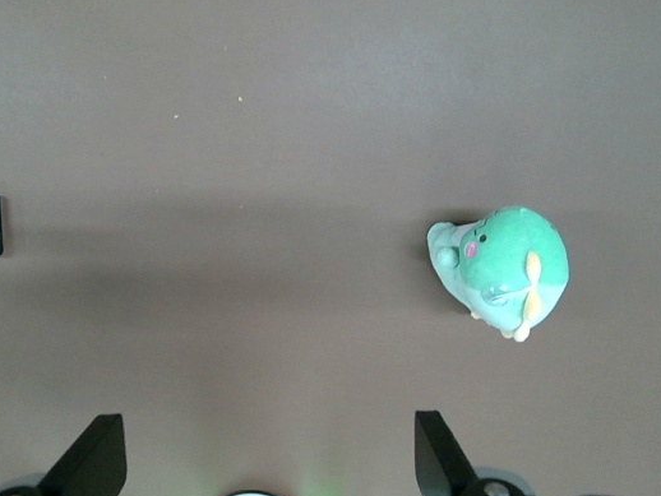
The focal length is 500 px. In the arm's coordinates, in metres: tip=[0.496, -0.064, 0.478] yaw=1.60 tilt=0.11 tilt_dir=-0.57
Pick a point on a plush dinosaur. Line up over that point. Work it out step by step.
Plush dinosaur: pixel (502, 264)
Where the gripper would land: (314, 209)
Gap right in the picture ≈ 0.182 m
Gap up in the picture ≈ -0.028 m
Picture right, in the arm's axes = (cos(yaw), sin(yaw)) = (cos(1.60), sin(1.60)) = (-0.029, 1.000)
Picture up, in the arm's axes = (-sin(yaw), cos(yaw)) = (-1.000, -0.029)
Move = gap right × picture right + gap up × picture up = 0.182 × (-0.029, 1.000) + (-0.028) × (-1.000, -0.029) = (0.023, 0.183) m
Target = tip + move = (0.496, -0.064) + (0.023, 0.183) = (0.519, 0.119) m
Length of the move = √(0.023² + 0.183²) = 0.184 m
Lined up already (within 0.02 m)? 0.184 ≥ 0.02, so no
